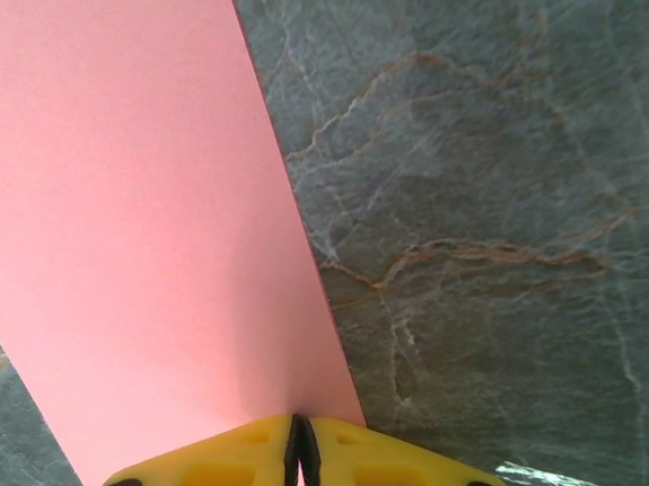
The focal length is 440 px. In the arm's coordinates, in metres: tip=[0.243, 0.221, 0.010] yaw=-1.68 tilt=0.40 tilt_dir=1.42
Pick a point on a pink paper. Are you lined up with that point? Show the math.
Pink paper: pixel (132, 226)
Going straight down, the gripper lands at: (307, 432)
Gap right in the picture ≈ -0.036 m
Gap up in the picture ≈ 0.042 m
Picture right, in the arm's axes = (cos(yaw), sin(yaw)) = (cos(-1.68), sin(-1.68)) = (-0.109, -0.994)
Picture up, in the arm's axes = (-sin(yaw), cos(yaw)) = (0.994, -0.109)
Move = gap right × picture right + gap up × picture up = -0.036 × (-0.109, -0.994) + 0.042 × (0.994, -0.109) = (0.046, 0.031) m
Goal = tip + move = (0.243, 0.221) + (0.046, 0.031) = (0.289, 0.252) m
Distance to move = √(0.046² + 0.031²) = 0.055 m
Lined up (within 0.02 m)? 0.055 ≥ 0.02, so no
